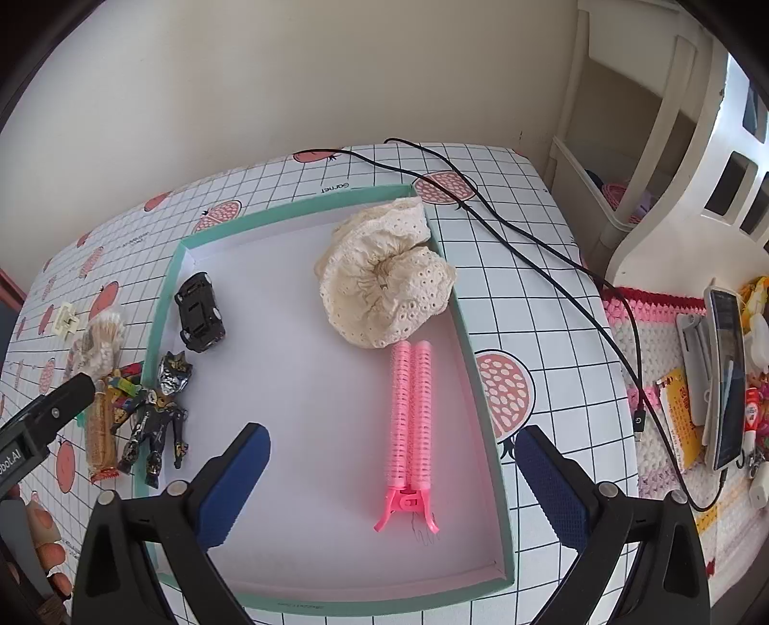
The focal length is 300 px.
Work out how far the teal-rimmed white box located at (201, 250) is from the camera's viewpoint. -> The teal-rimmed white box located at (201, 250) is at a depth of 9.4 inches.
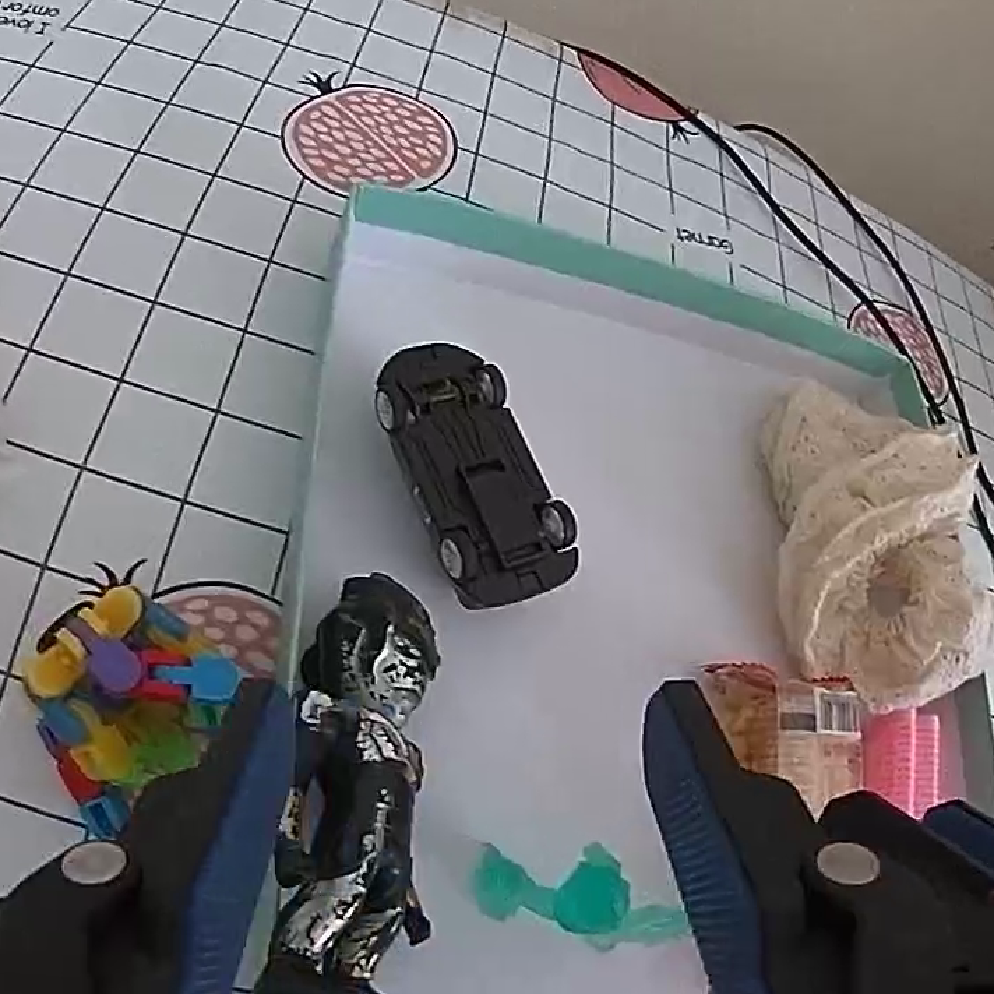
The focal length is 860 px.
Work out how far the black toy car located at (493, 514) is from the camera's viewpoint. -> The black toy car located at (493, 514) is at a depth of 8.4 inches.
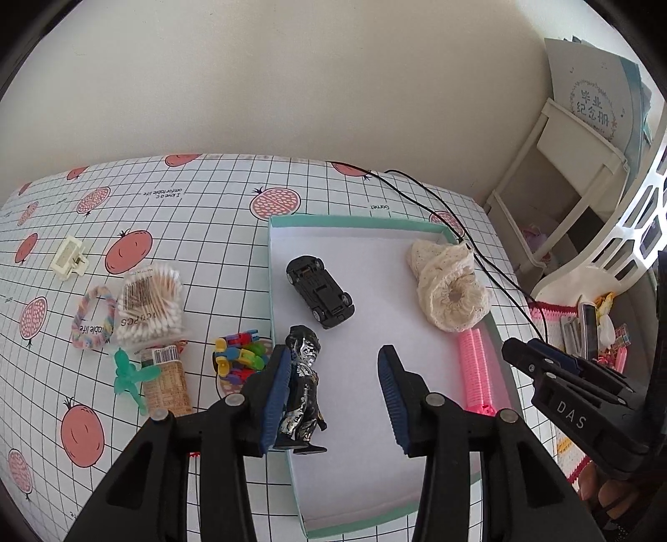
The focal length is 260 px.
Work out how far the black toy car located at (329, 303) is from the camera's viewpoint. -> The black toy car located at (329, 303) is at a depth of 8.5 inches.
